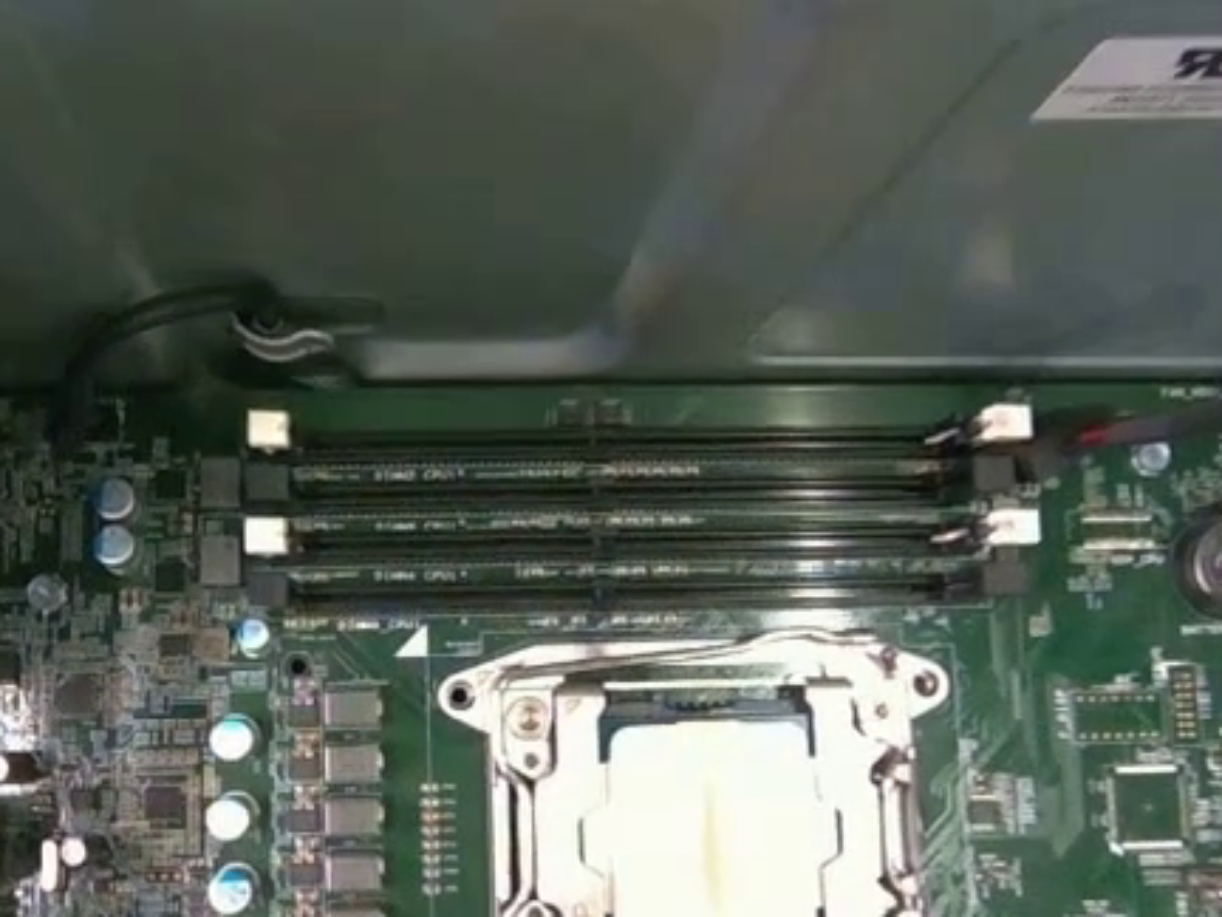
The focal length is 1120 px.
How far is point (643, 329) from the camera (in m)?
0.21
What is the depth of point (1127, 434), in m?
0.20
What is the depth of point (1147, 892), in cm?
22.3
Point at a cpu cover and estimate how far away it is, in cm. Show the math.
Location: (521, 841)
Opposite edges: (494, 842), (916, 830)
Span in pixels = √((916 - 494)² + (842 - 830)²) = 422 px
Actual span ≈ 8.2 cm
Distance from the camera = focal length · actual span / span in pixels = 1120 · 8.2 / 422 = 21.8 cm
